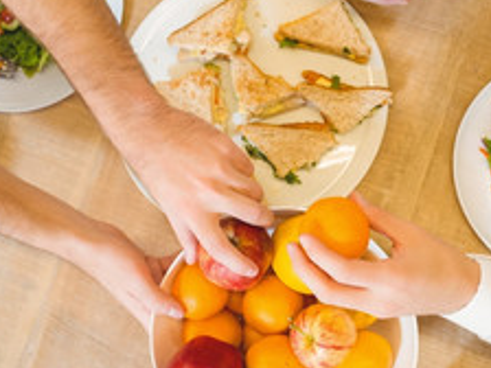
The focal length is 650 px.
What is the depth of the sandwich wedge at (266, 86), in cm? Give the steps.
Edges: (232, 87), (295, 87)
Actual size ~ 10.4 cm
Apparent size = 295 - 232 = 63 px
Depth = focal length * actual size / apparent size = 650 * 10.4 / 63 = 107.3 cm
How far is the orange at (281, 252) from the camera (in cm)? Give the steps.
Edges: (297, 214), (303, 295)
Actual size ~ 11.0 cm
Apparent size = sqrt((303 - 297)**2 + (295 - 214)**2) = 81 px
Depth = focal length * actual size / apparent size = 650 * 11.0 / 81 = 88.3 cm
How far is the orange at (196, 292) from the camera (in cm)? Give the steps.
Edges: (177, 271), (223, 309)
Actual size ~ 8.2 cm
Apparent size = sqrt((223 - 177)**2 + (309 - 271)**2) = 60 px
Depth = focal length * actual size / apparent size = 650 * 8.2 / 60 = 88.8 cm
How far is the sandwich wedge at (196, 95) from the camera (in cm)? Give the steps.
Edges: (160, 93), (225, 93)
Actual size ~ 11.0 cm
Apparent size = 225 - 160 = 65 px
Depth = focal length * actual size / apparent size = 650 * 11.0 / 65 = 110.0 cm
